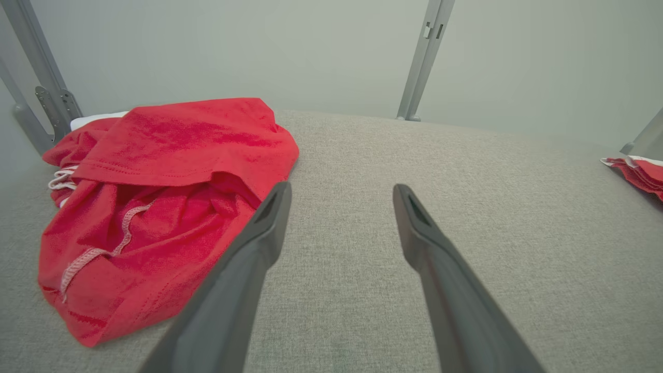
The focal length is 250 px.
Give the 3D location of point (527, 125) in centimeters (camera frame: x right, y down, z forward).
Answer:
(65.9, -18.1, 82.4)

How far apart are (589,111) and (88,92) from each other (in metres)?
1.536

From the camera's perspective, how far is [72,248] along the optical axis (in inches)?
6.03

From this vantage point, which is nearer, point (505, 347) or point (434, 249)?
point (505, 347)

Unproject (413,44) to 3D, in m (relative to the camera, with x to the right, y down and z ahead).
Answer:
(0.214, -0.349, 0.644)

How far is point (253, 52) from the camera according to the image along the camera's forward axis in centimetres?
62.5

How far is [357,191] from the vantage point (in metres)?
0.270

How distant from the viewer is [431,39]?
64.2cm

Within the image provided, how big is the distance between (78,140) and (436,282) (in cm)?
32.6

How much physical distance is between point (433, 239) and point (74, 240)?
0.720 feet

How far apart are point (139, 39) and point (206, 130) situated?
0.566 metres

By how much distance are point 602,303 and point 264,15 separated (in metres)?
0.734

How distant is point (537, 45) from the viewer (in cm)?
66.6

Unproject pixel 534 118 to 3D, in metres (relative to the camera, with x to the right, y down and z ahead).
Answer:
(0.675, -0.199, 0.812)

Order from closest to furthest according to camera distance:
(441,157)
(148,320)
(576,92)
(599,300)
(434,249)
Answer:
1. (434,249)
2. (148,320)
3. (599,300)
4. (441,157)
5. (576,92)

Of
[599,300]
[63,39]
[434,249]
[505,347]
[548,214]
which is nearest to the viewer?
[505,347]

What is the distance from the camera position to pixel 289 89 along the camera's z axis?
2.262 feet

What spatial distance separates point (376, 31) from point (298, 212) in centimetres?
57.0

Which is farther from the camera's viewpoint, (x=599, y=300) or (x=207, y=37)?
(x=207, y=37)

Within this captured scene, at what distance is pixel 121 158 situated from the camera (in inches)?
7.94

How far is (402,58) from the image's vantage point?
2.176ft

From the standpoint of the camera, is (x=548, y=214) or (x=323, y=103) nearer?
(x=548, y=214)

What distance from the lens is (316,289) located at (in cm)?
18.8
